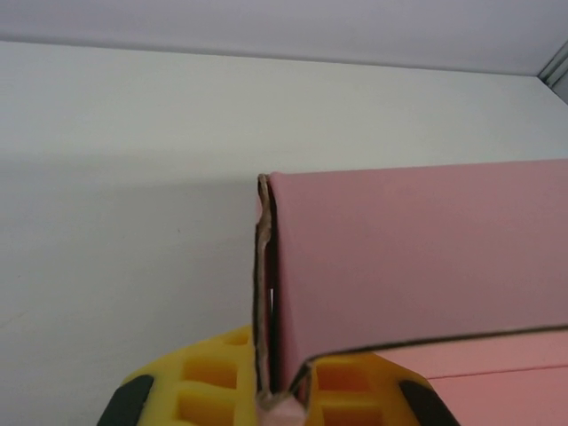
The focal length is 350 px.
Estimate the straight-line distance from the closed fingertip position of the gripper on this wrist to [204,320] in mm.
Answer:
157

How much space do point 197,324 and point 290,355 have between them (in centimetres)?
17.5

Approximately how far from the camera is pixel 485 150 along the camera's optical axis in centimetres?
44.2

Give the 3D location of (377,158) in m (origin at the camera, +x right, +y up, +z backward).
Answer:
(0.106, 0.060, -0.382)

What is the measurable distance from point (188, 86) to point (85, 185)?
0.554 feet

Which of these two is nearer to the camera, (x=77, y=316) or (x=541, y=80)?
(x=77, y=316)

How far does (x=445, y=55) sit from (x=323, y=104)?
0.933 ft

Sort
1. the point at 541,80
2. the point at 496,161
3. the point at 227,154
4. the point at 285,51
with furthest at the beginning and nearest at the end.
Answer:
the point at 541,80 > the point at 285,51 > the point at 496,161 > the point at 227,154

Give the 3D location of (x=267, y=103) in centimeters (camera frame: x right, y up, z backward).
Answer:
(-1.6, 12.6, -39.9)

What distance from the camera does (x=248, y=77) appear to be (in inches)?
16.61

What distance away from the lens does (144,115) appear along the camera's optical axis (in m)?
0.342

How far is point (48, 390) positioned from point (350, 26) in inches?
20.28

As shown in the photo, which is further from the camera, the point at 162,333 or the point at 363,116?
the point at 363,116

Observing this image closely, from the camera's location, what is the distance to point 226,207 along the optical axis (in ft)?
0.973

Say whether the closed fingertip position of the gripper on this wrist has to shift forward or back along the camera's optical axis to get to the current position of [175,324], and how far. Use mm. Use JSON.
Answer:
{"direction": "forward", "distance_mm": 137}

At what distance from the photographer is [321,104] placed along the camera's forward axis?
422 millimetres

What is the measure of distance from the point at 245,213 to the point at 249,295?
0.075m

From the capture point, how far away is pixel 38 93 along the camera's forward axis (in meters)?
0.329

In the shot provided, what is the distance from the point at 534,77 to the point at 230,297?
2.278ft

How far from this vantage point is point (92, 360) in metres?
0.206

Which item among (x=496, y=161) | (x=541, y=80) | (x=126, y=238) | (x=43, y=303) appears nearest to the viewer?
(x=43, y=303)

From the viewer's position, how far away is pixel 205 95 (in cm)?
38.2

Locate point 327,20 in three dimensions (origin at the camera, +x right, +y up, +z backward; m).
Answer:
(0.064, 0.261, -0.469)

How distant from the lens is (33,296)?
8.66 inches

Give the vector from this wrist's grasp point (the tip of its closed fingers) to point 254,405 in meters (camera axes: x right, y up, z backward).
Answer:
(-0.006, 0.003, 0.037)

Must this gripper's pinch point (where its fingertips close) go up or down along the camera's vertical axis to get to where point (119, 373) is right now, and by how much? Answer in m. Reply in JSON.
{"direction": "down", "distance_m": 0.061}

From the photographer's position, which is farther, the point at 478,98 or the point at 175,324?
the point at 478,98
